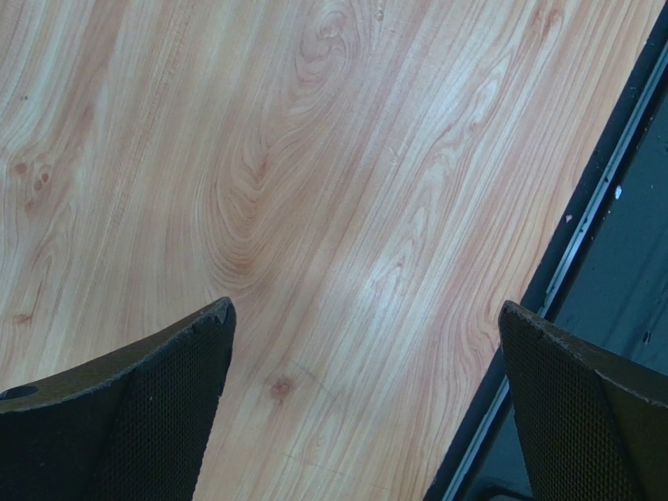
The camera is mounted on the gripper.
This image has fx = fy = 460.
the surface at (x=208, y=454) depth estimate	27 cm
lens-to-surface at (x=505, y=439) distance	29 cm
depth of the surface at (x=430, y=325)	27 cm
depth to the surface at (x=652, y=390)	7 cm
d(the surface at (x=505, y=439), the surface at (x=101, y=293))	26 cm
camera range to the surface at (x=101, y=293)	25 cm
